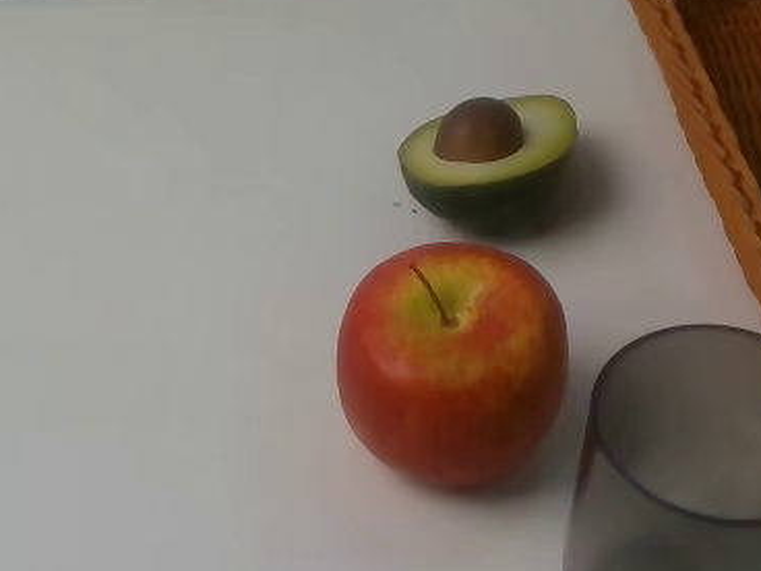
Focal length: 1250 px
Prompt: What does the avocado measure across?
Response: Just about 6.6 centimeters.

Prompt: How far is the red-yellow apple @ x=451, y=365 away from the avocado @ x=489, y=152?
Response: 13.4 centimeters

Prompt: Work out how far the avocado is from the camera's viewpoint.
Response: The avocado sits about 49.7 centimeters away.

